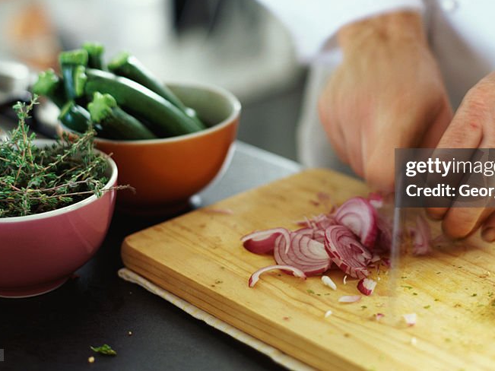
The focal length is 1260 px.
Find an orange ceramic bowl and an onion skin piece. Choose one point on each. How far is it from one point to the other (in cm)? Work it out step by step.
Orange ceramic bowl: at (176, 154), depth ~ 82.1 cm
Onion skin piece: at (275, 267), depth ~ 77.0 cm
Offset in the image plane ~ 9.4 cm
Depth offset = 82.1 - 77.0 = 5.1 cm
Straight-line distance = sqrt(offset in the image plane**2 + depth offset**2) = sqrt(9.4**2 + 5.1**2) = 10.7 cm
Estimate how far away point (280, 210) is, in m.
0.852
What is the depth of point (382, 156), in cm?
83.9
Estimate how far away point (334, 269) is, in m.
0.776
